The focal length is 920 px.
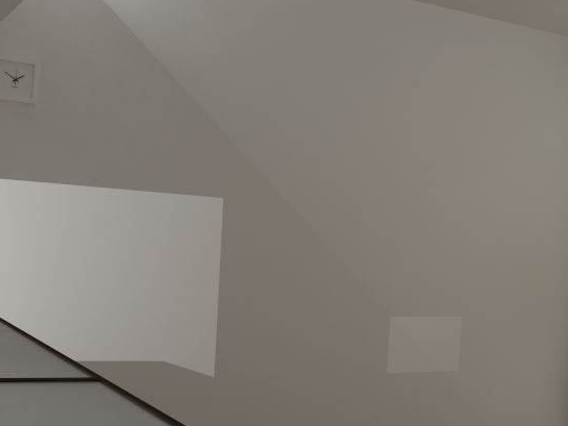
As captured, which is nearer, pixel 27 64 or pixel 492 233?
pixel 27 64

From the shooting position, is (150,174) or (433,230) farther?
(433,230)

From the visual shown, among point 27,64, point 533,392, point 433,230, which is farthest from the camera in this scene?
point 533,392

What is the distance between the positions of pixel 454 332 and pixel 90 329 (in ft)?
6.52

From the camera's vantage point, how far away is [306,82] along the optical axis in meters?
4.54

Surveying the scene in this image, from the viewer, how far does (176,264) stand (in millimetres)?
4242

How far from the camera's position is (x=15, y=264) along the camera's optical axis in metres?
3.93

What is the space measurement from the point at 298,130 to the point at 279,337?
1.01 metres

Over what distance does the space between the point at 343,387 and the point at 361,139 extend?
1.26m

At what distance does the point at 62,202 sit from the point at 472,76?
2293 mm

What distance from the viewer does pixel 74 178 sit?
13.3ft

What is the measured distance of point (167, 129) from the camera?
422 centimetres

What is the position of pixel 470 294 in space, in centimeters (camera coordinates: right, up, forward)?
(102, -44, 499)

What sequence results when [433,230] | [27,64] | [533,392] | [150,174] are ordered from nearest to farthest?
[27,64] < [150,174] < [433,230] < [533,392]

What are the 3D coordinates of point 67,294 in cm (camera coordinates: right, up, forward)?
(-93, -35, 402)

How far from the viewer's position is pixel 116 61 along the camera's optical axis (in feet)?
13.5

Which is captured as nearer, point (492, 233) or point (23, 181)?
point (23, 181)

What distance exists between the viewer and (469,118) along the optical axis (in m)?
4.98

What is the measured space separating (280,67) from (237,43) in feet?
0.80

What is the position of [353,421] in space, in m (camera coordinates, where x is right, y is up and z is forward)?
(0.36, -1.07, 4.67)

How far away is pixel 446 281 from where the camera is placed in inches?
194

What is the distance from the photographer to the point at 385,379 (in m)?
4.75

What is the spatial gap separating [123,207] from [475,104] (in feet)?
6.64
